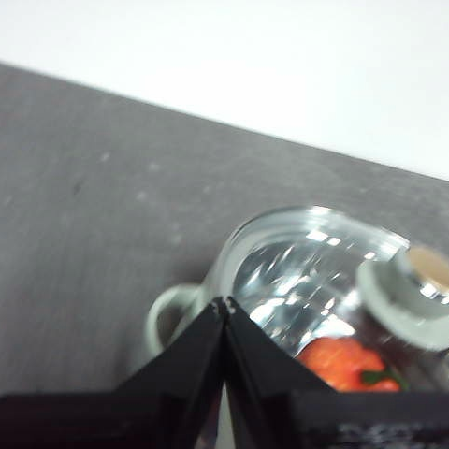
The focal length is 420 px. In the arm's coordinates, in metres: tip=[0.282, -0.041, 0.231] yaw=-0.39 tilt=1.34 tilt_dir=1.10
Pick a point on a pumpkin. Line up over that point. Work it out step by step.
Pumpkin: pixel (342, 364)
Spot straight below the gripper: below the picture
Error right in the picture ≈ 0.129 m
Error up in the picture ≈ 0.095 m
Picture right, in the arm's axes = (cos(yaw), sin(yaw)) = (cos(-0.39), sin(-0.39)) = (0.925, -0.380)
Picture up, in the arm's axes = (-sin(yaw), cos(yaw)) = (0.380, 0.925)
Move = error right * picture right + error up * picture up = 0.129 * (0.925, -0.380) + 0.095 * (0.380, 0.925) = (0.155, 0.039) m
New position = tip + move = (0.282, -0.041) + (0.155, 0.039) = (0.437, -0.002) m
Distance to move = sqrt(0.155^2 + 0.039^2) = 0.160 m
Lined up already (within 0.02 m)? 0.160 >= 0.02, so no
